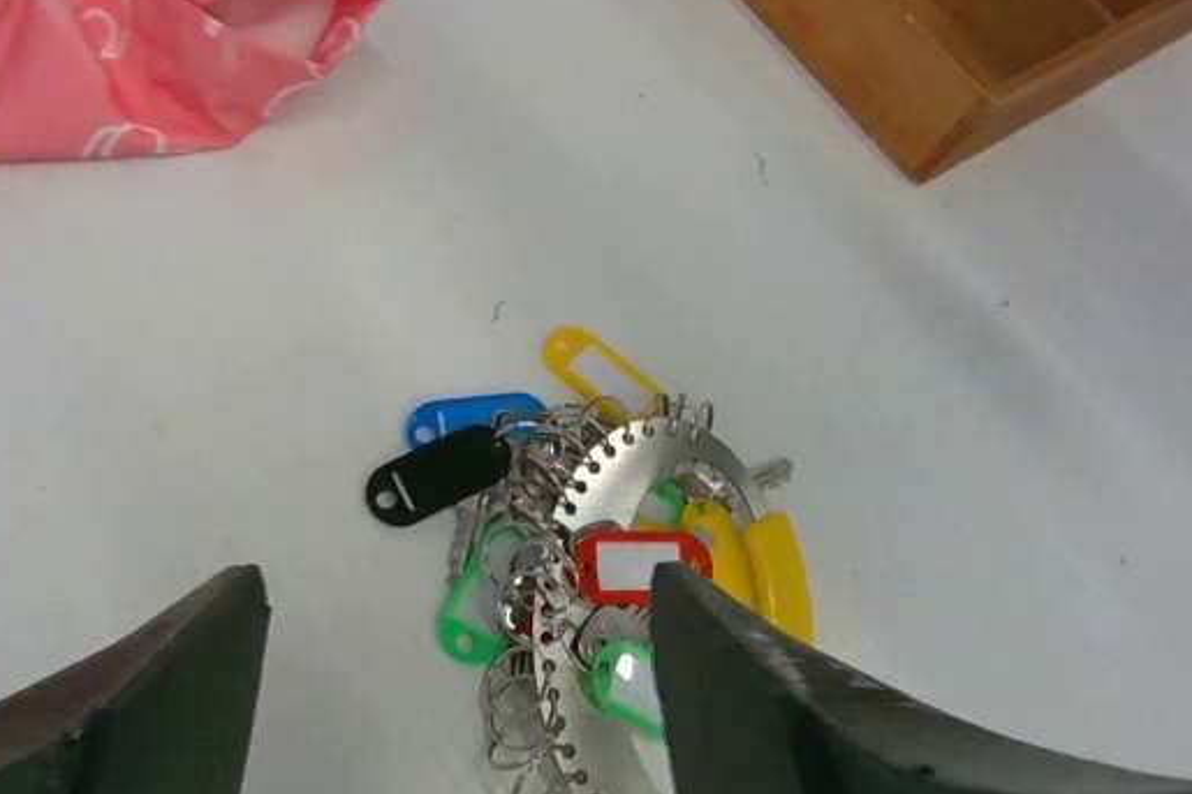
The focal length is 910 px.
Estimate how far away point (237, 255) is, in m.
0.313
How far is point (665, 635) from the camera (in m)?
0.139
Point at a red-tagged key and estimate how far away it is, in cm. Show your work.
Position in the image: (616, 559)
Edges: (643, 531), (643, 603)
Apparent span = 603 - 531 = 72 px
True span ≈ 2.1 cm
Depth = focal length · true span / apparent span = 910 · 2.1 / 72 = 26.5 cm
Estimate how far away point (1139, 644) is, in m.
0.311
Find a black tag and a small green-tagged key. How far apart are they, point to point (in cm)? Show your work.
Black tag: pixel (466, 461), depth ≈ 28.8 cm
Small green-tagged key: pixel (466, 628), depth ≈ 27.4 cm
Gap across the image ≈ 5.0 cm
Depth gap = 28.8 - 27.4 = 1.4 cm
Distance = √(gap across the image² + depth gap²) = √(5.0² + 1.4²) = 5.2 cm
